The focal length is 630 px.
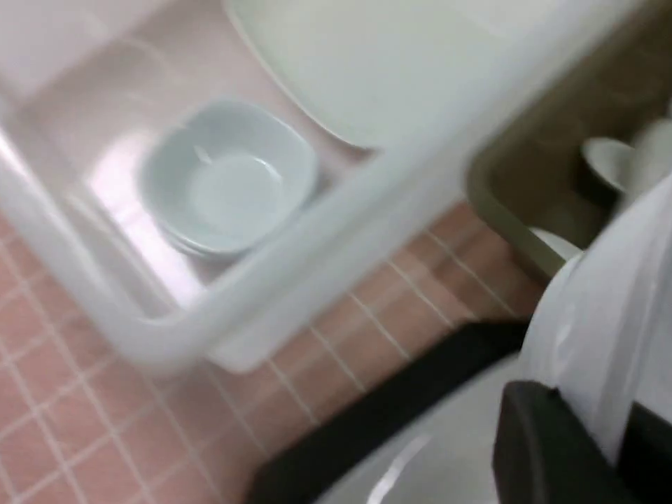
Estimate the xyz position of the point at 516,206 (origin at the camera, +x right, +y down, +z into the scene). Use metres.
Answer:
(0.124, -0.031, 0.440)

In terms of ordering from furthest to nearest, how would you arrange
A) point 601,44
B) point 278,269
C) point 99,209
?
point 99,209 > point 601,44 > point 278,269

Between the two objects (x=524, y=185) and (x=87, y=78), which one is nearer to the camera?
(x=524, y=185)

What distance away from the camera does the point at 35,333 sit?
0.480 metres

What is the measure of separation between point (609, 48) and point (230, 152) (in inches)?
10.84

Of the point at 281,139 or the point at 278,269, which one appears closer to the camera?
the point at 278,269

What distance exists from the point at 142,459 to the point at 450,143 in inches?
11.34

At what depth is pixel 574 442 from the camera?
0.091m

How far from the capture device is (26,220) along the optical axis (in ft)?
1.157

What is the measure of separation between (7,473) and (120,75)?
0.349m

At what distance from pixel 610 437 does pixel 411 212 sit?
33.9 centimetres

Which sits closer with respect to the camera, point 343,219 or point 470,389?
point 343,219

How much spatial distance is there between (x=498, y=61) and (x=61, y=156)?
1.253ft

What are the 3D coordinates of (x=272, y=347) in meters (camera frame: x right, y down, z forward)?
(-0.044, 0.067, 0.443)

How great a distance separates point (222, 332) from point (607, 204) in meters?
0.302

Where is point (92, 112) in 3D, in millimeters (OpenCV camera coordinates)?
(-218, -125, 567)

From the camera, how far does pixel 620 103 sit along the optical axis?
17.80 inches

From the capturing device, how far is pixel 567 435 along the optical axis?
0.093 metres

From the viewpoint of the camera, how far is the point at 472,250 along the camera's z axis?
461 mm

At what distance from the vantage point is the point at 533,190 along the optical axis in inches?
17.48

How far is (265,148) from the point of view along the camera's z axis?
0.488 m

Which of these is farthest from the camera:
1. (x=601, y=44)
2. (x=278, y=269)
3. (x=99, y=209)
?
(x=99, y=209)

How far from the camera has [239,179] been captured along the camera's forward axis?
0.491 metres
